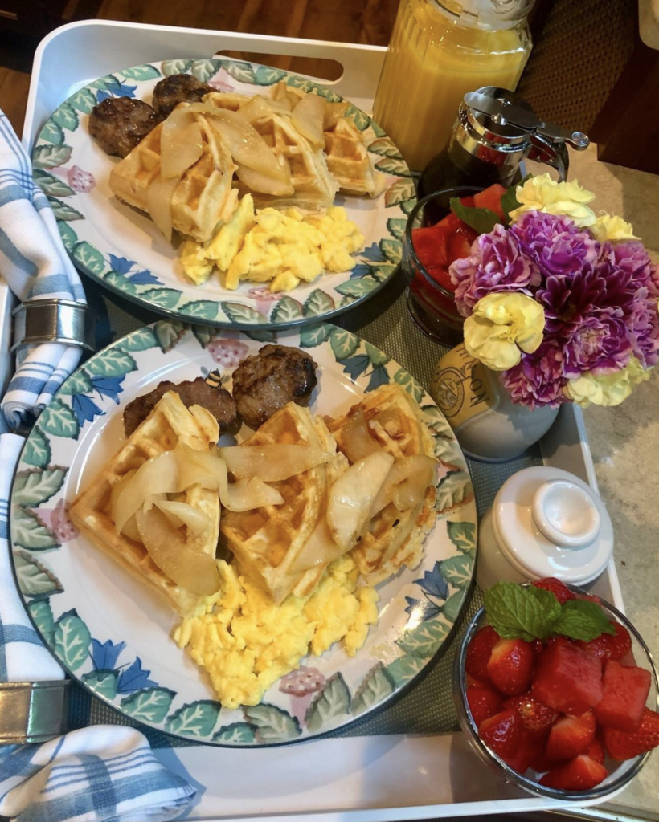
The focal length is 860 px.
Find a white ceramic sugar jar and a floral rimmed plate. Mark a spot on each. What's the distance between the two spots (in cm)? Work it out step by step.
White ceramic sugar jar: at (544, 529), depth ~ 44.8 cm
Floral rimmed plate: at (145, 623), depth ~ 46.3 cm
Gap across the image ~ 21.8 cm
Depth gap = 46.3 - 44.8 = 1.5 cm
Distance = sqrt(gap across the image**2 + depth gap**2) = sqrt(21.8**2 + 1.5**2) = 21.9 cm
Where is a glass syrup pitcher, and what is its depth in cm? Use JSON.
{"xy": [497, 144], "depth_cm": 52.9}
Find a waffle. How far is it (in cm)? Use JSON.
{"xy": [132, 457], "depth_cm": 48.5}
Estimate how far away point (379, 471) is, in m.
0.475
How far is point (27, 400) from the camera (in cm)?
49.9
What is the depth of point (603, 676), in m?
0.413
